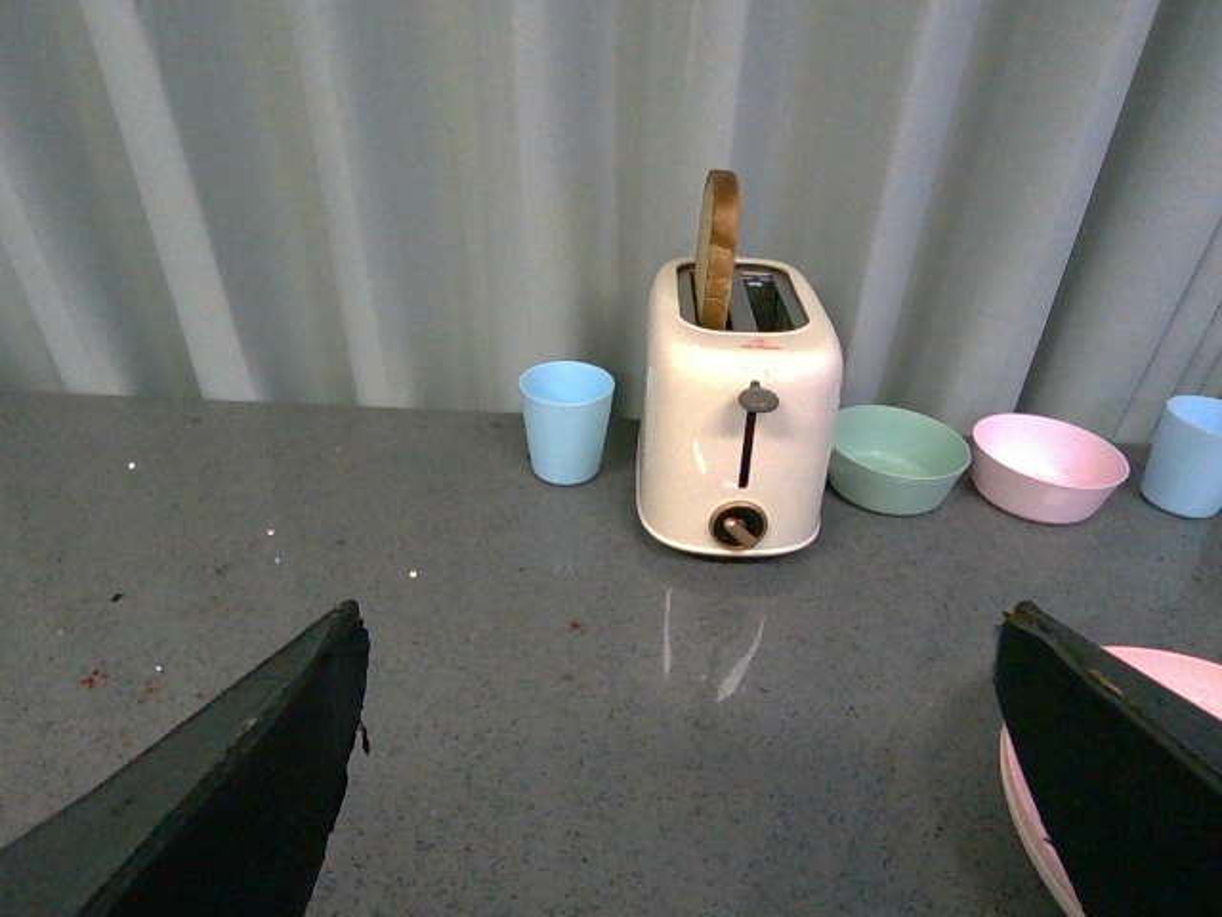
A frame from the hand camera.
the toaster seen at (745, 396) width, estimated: 127 millimeters
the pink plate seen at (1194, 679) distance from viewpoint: 443 millimeters
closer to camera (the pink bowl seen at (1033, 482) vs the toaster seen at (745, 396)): The toaster
